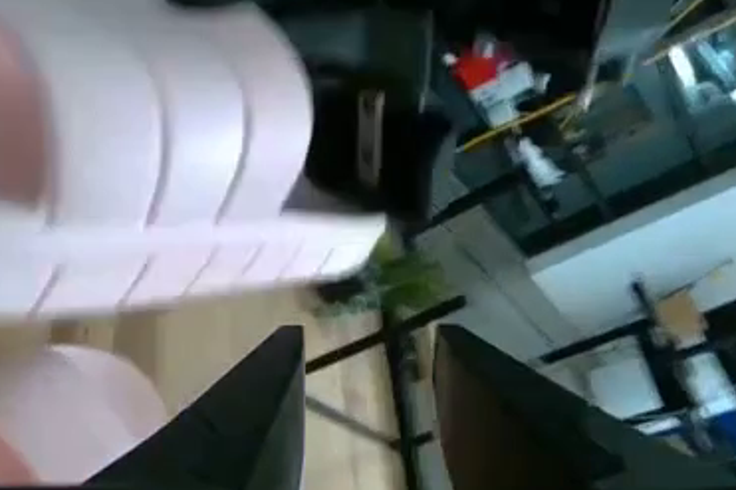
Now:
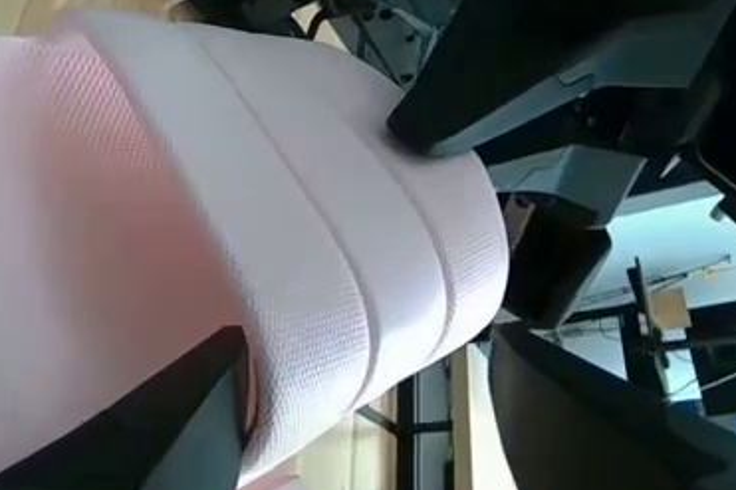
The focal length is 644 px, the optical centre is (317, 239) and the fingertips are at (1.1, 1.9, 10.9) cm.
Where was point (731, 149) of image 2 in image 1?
[516, 6]
